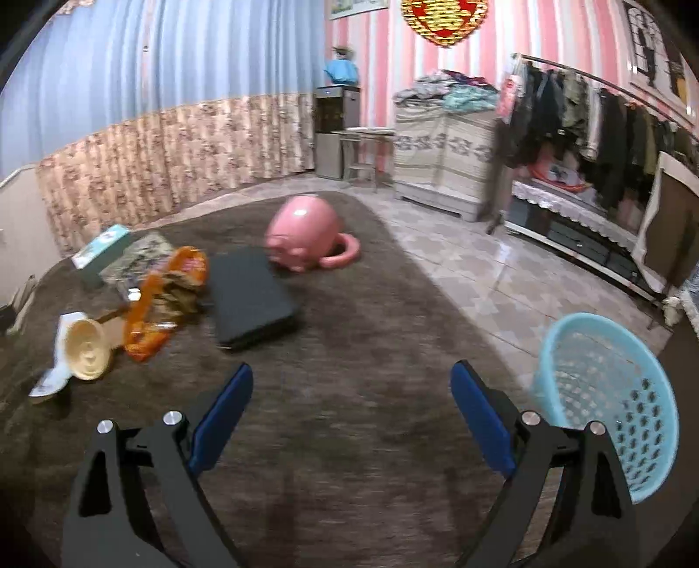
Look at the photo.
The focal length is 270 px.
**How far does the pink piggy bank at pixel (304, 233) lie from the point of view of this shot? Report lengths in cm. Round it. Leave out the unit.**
29

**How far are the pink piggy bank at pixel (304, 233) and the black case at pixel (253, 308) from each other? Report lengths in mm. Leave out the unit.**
100

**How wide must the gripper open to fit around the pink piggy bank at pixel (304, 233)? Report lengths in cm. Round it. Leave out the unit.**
9

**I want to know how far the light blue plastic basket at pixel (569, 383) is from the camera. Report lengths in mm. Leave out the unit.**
267

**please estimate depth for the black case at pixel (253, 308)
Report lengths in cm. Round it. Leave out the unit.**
24

